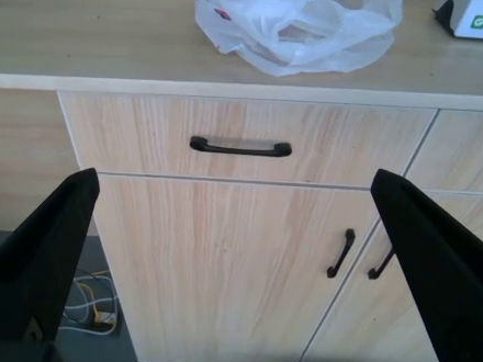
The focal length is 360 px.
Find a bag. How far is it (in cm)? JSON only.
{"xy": [305, 30], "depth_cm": 38.5}
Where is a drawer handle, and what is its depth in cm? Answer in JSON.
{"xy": [281, 150], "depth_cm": 45.6}
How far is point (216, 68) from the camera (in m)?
0.43
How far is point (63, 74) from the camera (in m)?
0.41
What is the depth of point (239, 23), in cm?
38.8
